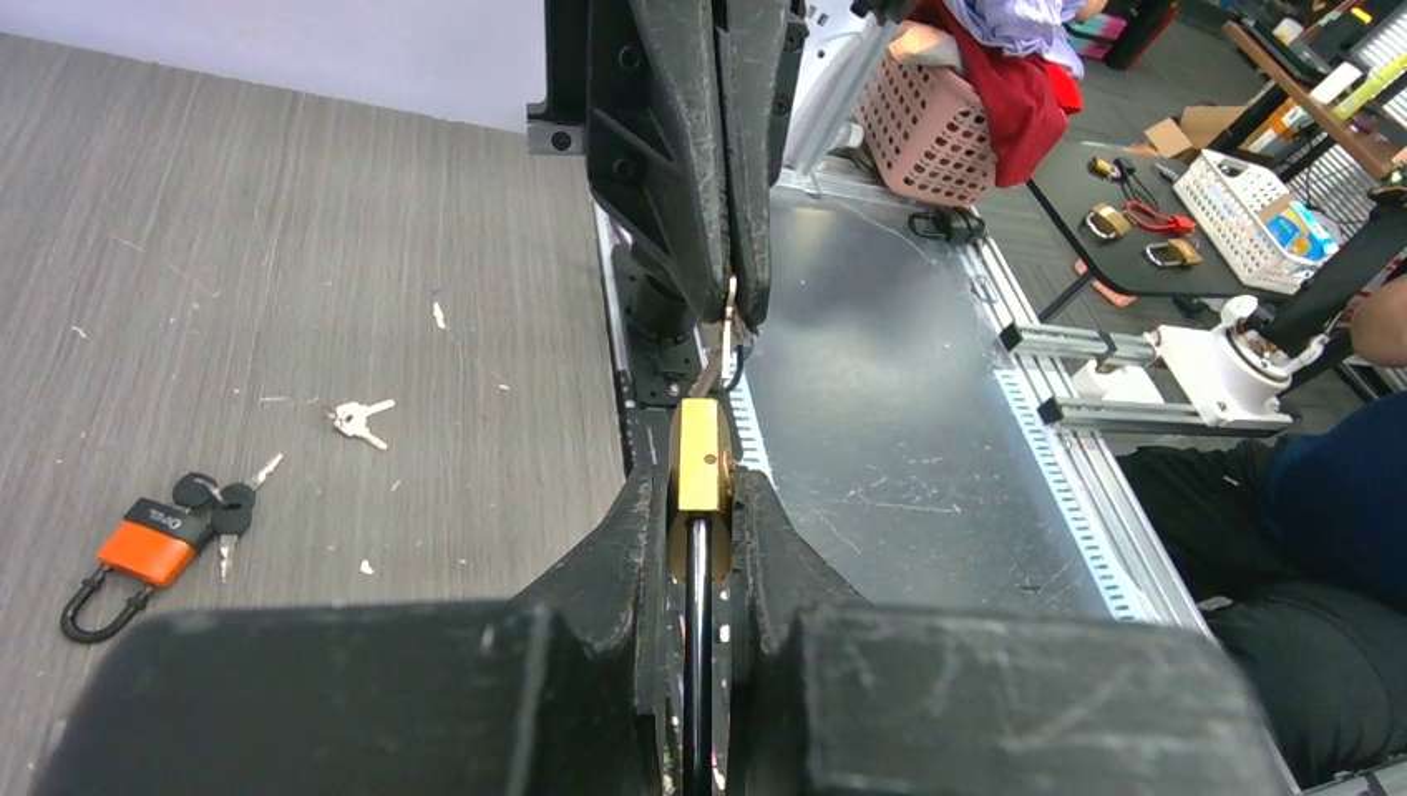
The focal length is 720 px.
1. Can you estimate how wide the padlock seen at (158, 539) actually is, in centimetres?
around 3.8 cm
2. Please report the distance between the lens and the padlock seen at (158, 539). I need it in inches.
around 17.1 in
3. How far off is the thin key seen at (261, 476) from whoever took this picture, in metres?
around 0.494 m
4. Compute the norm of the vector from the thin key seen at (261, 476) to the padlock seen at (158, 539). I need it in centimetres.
around 7.3 cm
